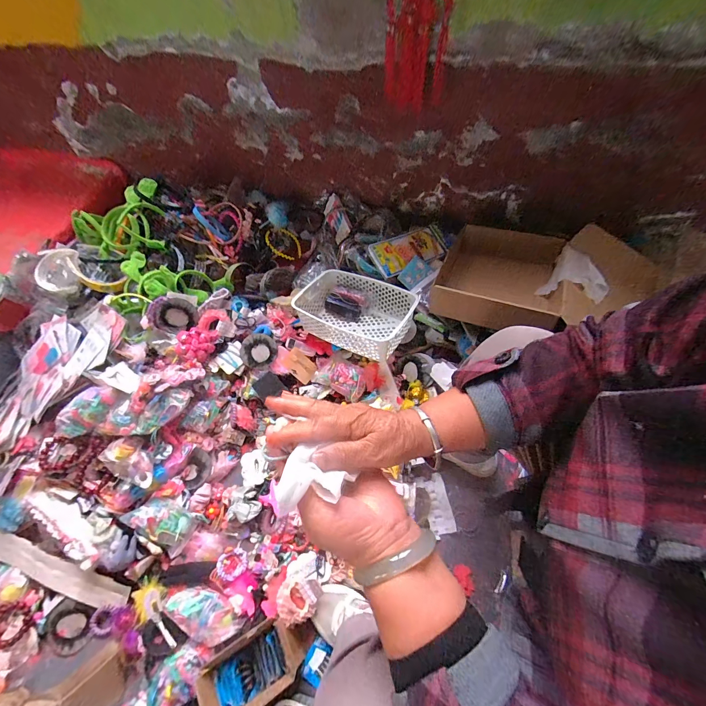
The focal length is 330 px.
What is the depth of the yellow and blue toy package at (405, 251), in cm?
94.8
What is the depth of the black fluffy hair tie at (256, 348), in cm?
87.0
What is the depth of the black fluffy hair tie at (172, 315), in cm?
81.1
